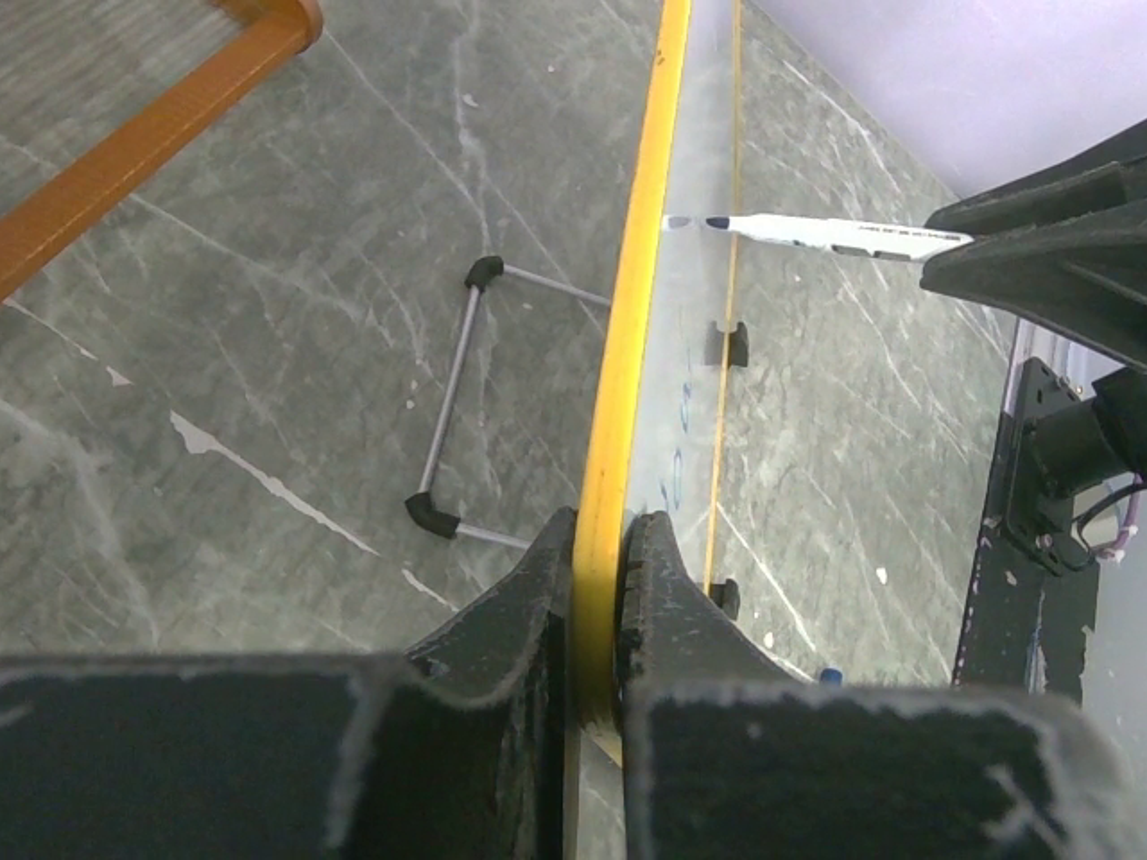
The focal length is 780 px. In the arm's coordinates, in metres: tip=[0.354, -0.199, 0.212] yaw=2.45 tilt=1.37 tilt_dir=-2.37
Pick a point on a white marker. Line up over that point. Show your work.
White marker: at (848, 237)
Spot straight below the gripper: (377, 672)
Offset right in the image ~ 0.073 m
Offset up in the image ~ 0.100 m
Image right, in the arm's axes = (cos(yaw), sin(yaw)) = (cos(2.45), sin(2.45)) = (-0.770, 0.638)
Image up, in the arm's axes = (-sin(yaw), cos(yaw)) = (-0.638, -0.770)
Move = offset right * image right + offset up * image up = 0.073 * (-0.770, 0.638) + 0.100 * (-0.638, -0.770) = (-0.120, -0.030) m
Goal = tip + move = (0.354, -0.199) + (-0.120, -0.030) = (0.234, -0.229) m
Length of the move = sqrt((-0.120)**2 + (-0.030)**2) = 0.124 m
Already lined up (within 0.02 m)? 0.124 >= 0.02, so no
